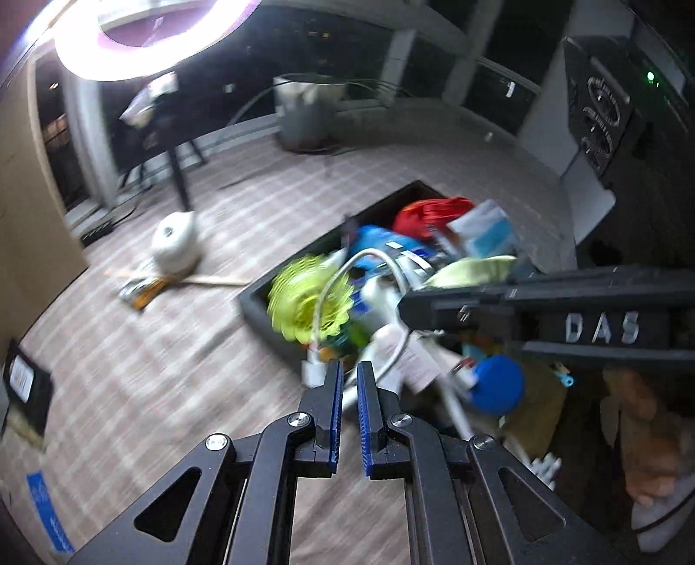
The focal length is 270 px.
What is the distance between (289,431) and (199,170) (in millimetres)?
484

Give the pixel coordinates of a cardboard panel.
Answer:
(26, 217)

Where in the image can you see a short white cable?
(317, 317)

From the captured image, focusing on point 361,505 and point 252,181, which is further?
point 252,181

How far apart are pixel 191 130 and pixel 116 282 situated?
1.136ft

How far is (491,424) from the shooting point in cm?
19.7

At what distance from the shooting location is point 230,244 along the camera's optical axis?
1.014 ft

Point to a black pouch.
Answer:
(26, 382)

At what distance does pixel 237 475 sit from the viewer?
58 mm

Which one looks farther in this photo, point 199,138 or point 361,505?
point 199,138

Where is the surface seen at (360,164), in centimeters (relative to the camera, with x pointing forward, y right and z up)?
(47.8, 2.8, 24.8)

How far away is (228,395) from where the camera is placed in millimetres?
219

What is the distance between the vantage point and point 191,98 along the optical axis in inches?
13.50

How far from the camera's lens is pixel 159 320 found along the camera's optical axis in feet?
0.770

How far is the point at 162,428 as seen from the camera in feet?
0.599

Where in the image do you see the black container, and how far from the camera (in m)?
(263, 318), 0.224 m

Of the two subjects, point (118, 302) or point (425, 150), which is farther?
point (425, 150)

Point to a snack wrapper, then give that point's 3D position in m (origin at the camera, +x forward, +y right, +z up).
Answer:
(143,291), at (0.242, -0.232, 0.001)

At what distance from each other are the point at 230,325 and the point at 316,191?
25.1 centimetres

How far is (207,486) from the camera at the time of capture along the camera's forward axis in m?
0.045

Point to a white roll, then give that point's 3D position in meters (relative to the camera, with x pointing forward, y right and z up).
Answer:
(176, 241), at (0.246, -0.186, 0.055)

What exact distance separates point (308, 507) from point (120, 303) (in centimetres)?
29.4

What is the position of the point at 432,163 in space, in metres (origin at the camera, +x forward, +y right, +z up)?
(0.560, 0.207, 0.306)
